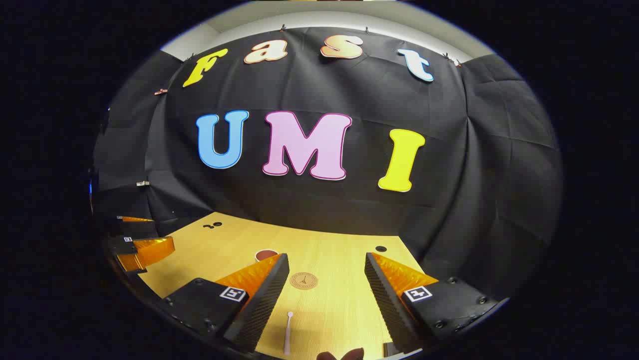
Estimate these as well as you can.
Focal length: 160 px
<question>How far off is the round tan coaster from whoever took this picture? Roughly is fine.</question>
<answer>413mm</answer>
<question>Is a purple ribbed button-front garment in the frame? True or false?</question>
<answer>False</answer>
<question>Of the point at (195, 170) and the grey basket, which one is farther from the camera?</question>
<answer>Grey basket not visible</answer>
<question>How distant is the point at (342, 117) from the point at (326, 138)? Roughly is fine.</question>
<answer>120mm</answer>
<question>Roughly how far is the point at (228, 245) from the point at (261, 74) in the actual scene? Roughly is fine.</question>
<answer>883mm</answer>
